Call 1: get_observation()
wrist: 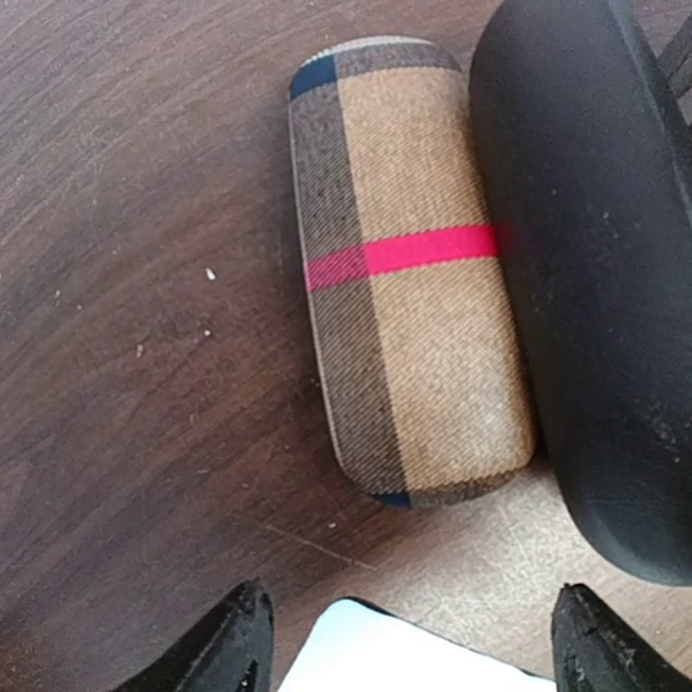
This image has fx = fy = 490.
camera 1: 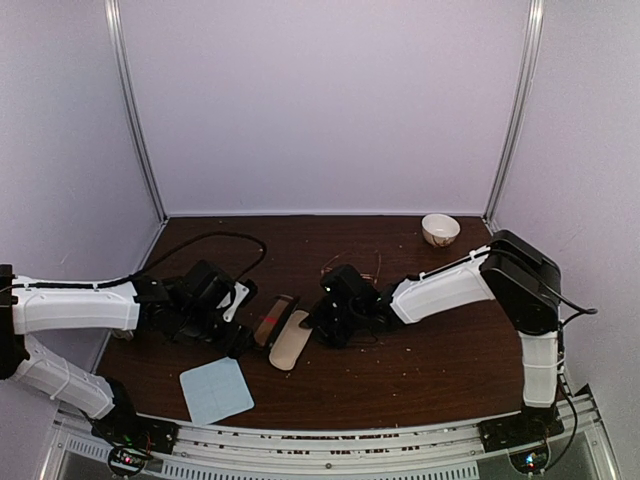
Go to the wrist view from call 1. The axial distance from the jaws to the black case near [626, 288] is 27 mm.
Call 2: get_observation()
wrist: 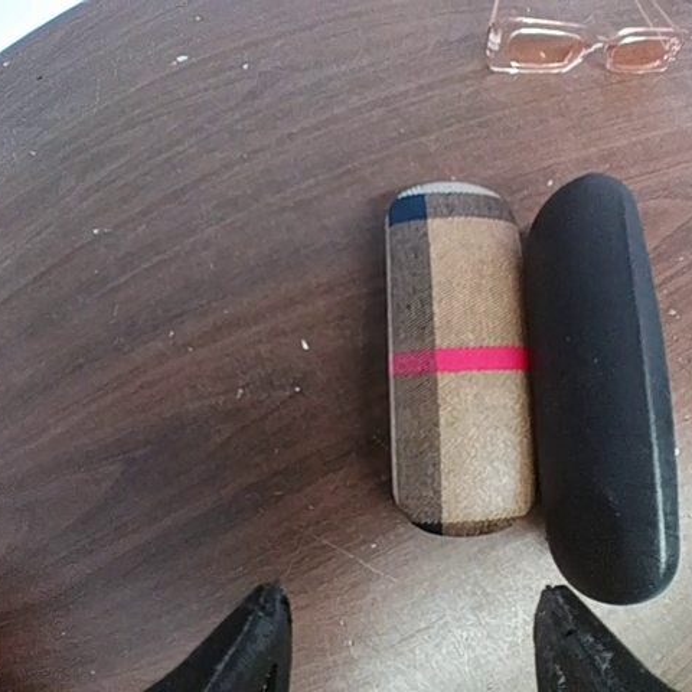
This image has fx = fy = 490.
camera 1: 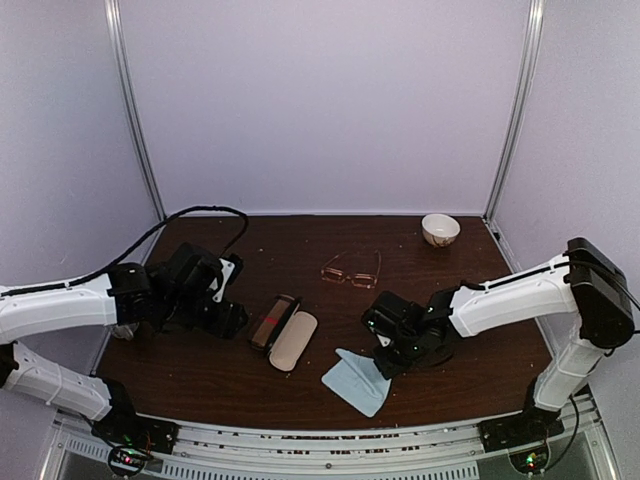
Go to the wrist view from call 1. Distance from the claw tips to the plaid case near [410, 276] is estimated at 82 mm.
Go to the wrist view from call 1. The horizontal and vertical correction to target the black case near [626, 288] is 43 mm right and 62 mm up.
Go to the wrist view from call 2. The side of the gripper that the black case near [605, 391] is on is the right.
